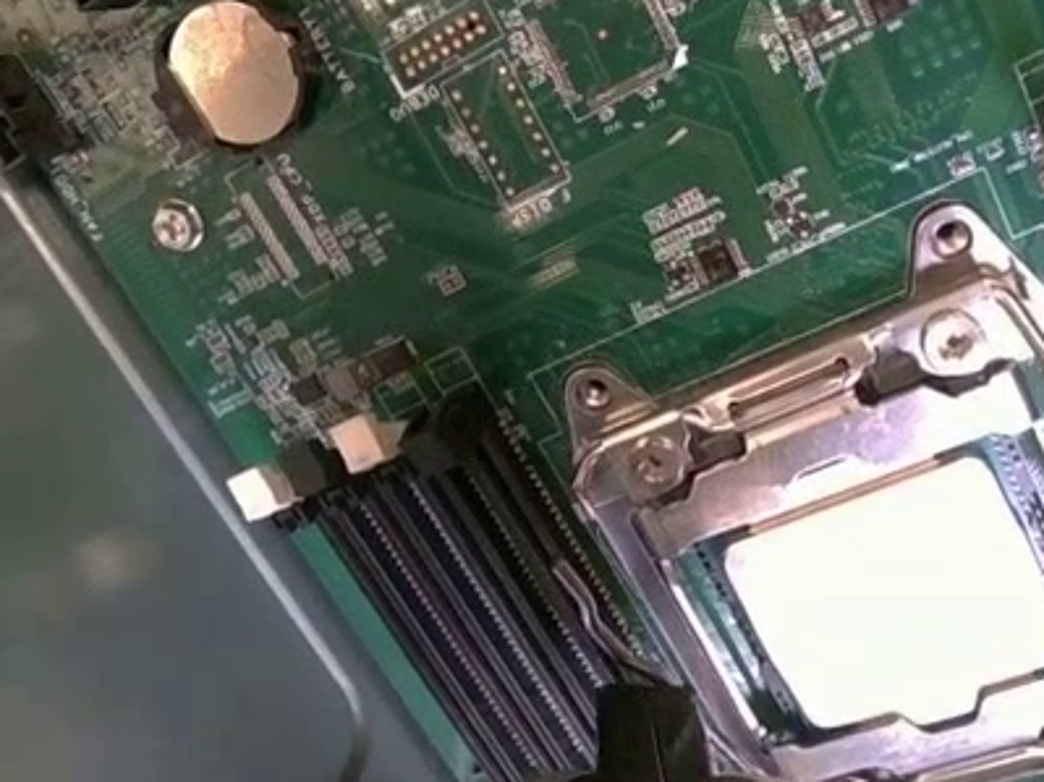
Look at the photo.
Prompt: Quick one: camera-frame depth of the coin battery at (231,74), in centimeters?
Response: 14.6 centimeters

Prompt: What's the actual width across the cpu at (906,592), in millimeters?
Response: 43 millimeters

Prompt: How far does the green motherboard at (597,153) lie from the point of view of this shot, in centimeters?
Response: 14.6 centimeters

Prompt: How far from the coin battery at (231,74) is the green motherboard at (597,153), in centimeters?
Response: 5.3 centimeters

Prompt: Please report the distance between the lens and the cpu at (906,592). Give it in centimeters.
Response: 15.6 centimeters

